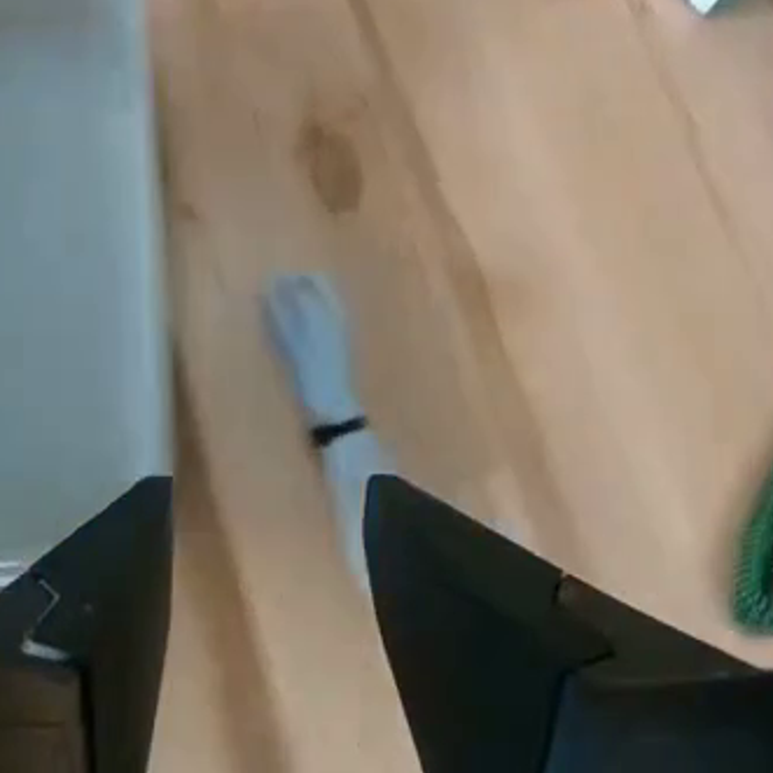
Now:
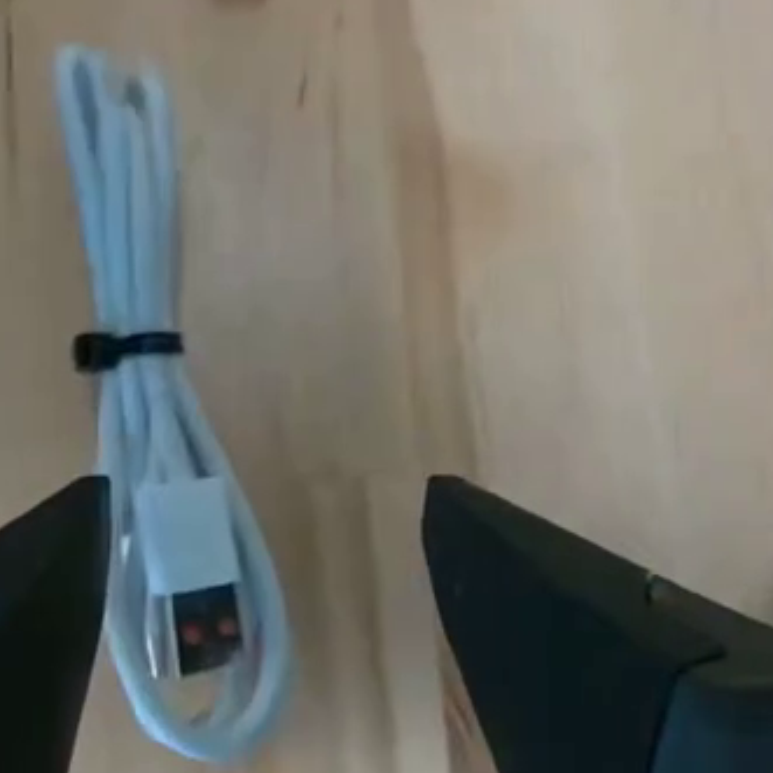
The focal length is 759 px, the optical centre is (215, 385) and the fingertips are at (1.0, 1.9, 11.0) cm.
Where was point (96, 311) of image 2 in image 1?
[316, 413]
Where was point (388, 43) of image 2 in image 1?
[435, 215]
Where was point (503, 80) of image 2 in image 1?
[508, 223]
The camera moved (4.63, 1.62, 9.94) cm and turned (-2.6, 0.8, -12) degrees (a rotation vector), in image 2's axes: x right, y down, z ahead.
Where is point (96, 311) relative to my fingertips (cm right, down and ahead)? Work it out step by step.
In image 1: (316, 413)
Lens distortion: small
Corrected for the turn = (316, 413) rotated by (2.6, -0.8, 12) degrees = (301, 398)
Parallax in x = 301 − 96 = 205 px
Pixels from centre = 301 − 215 = 86 px
Depth = (focal length × move right − pixels from centre × move ahead) / parallax = (759 × 4.63 − 86 × 9.94) / 205 = (3514.17 − 854.84) / 205 = 2659.33 / 205 = 13.0 cm
Right of the camera = (x − centre x) × depth / focal length = (96 − 215) × 13.0 / 759 = -2.0 cm
Down from the camera = (y − centre y) × depth / focal length = (311 − 385) × 13.0 / 759 = -1.3 cm
From the fingertips = (right, down, depth) − fingertips = (-2.0, -1.3, 13.0) − (1.0, 1.9, 11.0) = (-3.0, -3.2, 2.0) cm
Is that point where the fingertips would close? no
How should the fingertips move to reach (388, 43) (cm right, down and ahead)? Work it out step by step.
In image 1: (435, 215)
Lens distortion: small
Corrected for the turn = (435, 215) rotated by (2.6, -0.8, 12) degrees = (460, 228)
Parallax in y = 228 − 43 = 185 px
Pixels from centre = 228 − 385 = -157 px
Depth = (focal length × move down − pixels from centre × move ahead) / parallax = (759 × 1.62 − (-157) × 9.94) / 185 = (1229.58 − (-1560.58)) / 185 = 2790.16 / 185 = 15.1 cm
Right of the camera = (x − centre x) × depth / focal length = (388 − 215) × 15.1 / 759 = 3.4 cm
Down from the camera = (y − centre y) × depth / focal length = (43 − 385) × 15.1 / 759 = -6.8 cm
From the fingertips = (right, down, depth) − fingertips = (3.4, -6.8, 15.1) − (1.0, 1.9, 11.0) = (2.4, -8.7, 4.1) cm
Is that point where the fingertips would close? no
